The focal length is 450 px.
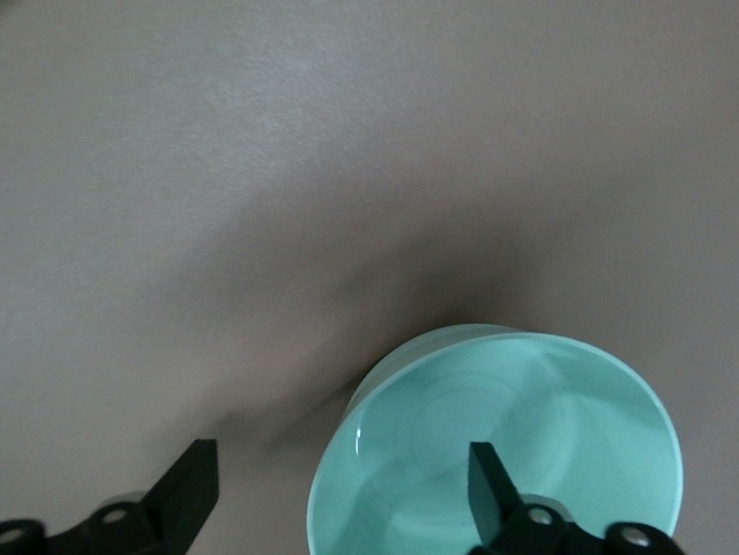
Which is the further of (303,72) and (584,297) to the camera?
(584,297)

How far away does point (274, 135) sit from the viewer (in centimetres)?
15.1

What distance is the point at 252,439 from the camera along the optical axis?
17.7 cm

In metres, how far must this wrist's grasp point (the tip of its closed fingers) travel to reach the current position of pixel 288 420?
0.03

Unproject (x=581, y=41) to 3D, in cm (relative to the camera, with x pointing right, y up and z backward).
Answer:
(7.1, 8.2, -15.2)

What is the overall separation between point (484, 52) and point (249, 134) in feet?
0.28

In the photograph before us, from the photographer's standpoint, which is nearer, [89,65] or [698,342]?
[89,65]

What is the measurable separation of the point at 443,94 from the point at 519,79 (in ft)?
0.09

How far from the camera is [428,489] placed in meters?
0.19

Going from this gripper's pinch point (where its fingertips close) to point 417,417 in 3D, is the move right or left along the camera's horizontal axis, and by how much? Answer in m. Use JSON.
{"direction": "right", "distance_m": 0.029}

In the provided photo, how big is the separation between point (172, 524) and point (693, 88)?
0.715ft

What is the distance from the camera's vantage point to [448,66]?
0.493 ft

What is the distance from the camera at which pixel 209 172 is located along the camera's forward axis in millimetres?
152

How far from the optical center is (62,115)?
0.475ft

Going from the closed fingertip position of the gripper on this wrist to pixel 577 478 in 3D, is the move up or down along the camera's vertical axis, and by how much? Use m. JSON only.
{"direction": "down", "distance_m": 0.021}

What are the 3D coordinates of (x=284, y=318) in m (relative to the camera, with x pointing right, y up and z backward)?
(-0.033, -0.013, -0.166)

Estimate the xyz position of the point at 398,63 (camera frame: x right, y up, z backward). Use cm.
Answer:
(0.9, 7.3, -14.9)

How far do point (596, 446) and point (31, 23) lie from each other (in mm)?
249

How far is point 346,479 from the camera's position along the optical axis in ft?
0.58

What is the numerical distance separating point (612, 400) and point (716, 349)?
5.8 cm

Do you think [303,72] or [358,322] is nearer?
[303,72]

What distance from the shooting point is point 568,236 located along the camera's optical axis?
0.17m

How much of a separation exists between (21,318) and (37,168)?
0.05 m

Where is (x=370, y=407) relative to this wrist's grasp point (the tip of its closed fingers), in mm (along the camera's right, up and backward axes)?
(9, 11, -18)

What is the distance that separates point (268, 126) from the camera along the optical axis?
15.0 centimetres
